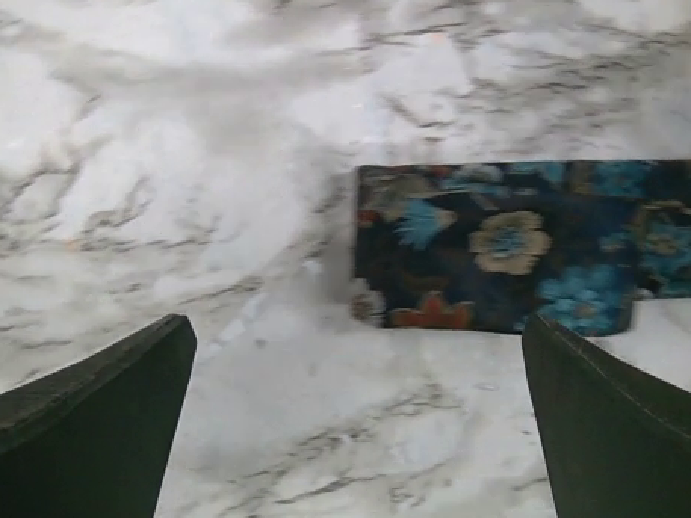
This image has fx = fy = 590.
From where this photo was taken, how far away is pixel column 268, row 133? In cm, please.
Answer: 25 centimeters
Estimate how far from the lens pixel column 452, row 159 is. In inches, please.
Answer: 10 inches
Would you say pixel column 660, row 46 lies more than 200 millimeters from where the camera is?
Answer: Yes
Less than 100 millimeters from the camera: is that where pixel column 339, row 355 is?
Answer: No
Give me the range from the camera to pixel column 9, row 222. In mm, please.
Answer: 230 millimeters
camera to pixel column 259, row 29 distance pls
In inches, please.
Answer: 10 inches
